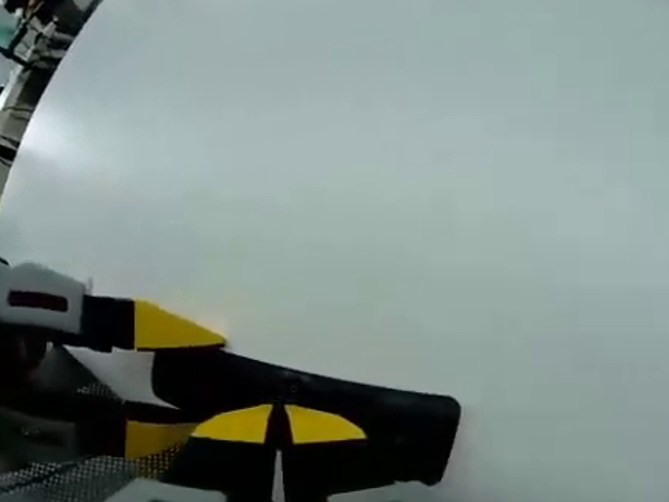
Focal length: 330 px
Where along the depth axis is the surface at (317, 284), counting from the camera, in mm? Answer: Approximately 146 mm
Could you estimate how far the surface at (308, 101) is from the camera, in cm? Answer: Approximately 16.9 cm
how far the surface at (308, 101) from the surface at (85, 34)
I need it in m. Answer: Approximately 0.674 m
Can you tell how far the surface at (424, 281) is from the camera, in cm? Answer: Approximately 13.1 cm
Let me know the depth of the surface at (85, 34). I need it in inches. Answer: Approximately 16.7 in
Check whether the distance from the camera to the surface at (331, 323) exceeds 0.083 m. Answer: Yes
